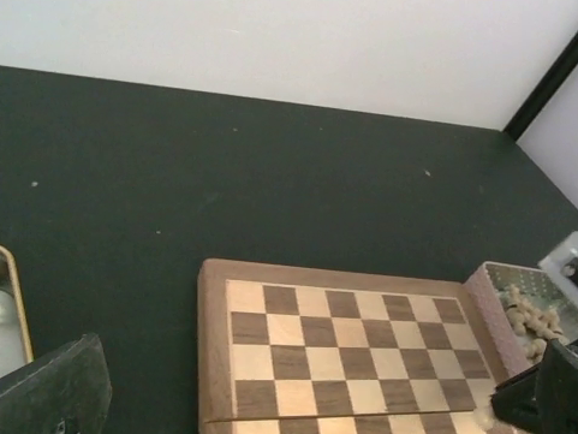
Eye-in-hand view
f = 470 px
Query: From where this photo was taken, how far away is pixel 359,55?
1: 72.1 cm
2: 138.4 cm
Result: 1
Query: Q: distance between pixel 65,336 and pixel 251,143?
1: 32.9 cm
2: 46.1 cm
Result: 1
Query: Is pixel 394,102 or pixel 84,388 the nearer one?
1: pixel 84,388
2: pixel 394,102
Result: 1
